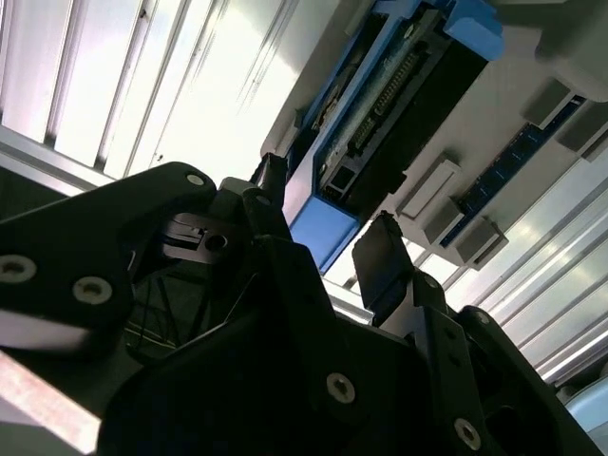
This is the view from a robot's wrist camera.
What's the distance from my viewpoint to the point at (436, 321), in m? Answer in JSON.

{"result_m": 0.095}

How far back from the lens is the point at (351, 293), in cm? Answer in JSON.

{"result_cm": 36.6}

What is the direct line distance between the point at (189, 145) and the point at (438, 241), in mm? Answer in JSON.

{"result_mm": 209}

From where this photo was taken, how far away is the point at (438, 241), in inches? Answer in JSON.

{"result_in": 11.6}

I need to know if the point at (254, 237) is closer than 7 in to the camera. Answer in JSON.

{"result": true}

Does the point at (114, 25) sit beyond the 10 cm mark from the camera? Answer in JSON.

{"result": true}

